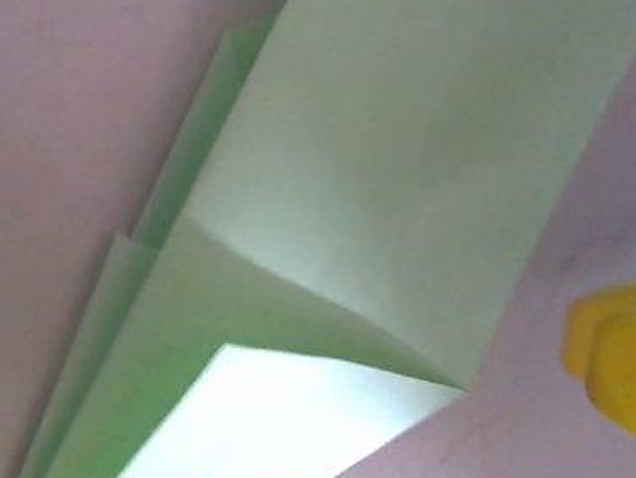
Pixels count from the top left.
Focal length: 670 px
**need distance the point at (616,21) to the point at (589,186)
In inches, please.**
1.7 inches

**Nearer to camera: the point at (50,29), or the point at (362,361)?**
The point at (50,29)

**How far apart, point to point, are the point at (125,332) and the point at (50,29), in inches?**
2.1 inches

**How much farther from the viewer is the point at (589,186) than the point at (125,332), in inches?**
2.7 inches

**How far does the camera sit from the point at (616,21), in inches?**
7.3 inches

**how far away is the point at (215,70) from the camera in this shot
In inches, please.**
5.0 inches

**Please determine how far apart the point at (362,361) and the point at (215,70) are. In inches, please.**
2.8 inches

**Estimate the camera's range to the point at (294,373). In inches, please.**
5.6 inches

